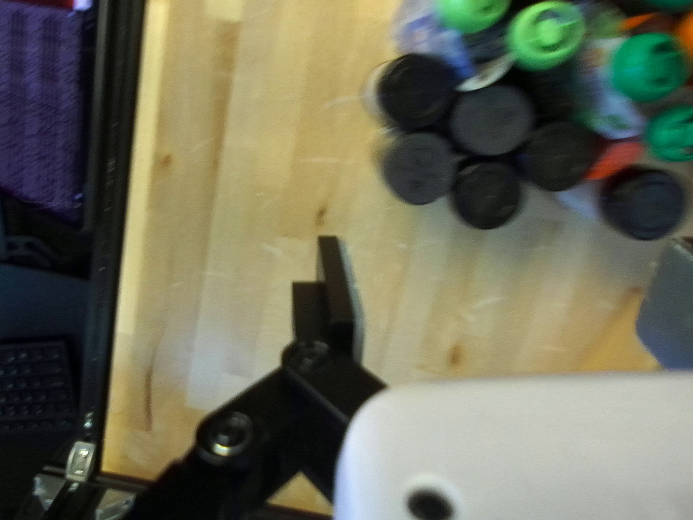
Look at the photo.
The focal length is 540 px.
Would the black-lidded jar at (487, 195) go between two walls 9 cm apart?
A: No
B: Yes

B

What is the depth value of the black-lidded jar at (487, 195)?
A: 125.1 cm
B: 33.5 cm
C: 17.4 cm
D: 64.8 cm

B

